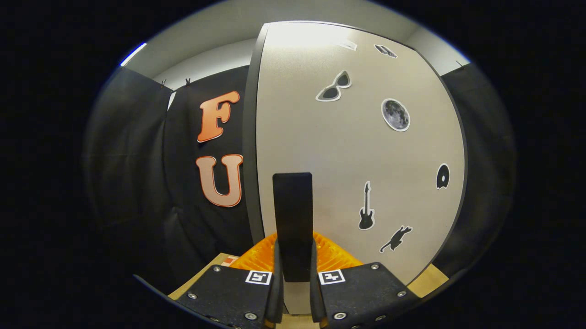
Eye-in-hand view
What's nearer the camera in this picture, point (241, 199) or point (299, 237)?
Point (299, 237), by the look of it.

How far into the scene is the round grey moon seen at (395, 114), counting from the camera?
The camera is 14.1 cm from the round grey moon seen at (395, 114).

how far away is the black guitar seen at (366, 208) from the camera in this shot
Looks like 14.9 cm.

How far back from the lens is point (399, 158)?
It's roughly 14.4 cm from the lens.

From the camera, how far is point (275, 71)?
Its depth is about 14.2 cm.

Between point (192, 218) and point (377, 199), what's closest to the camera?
I'd say point (377, 199).

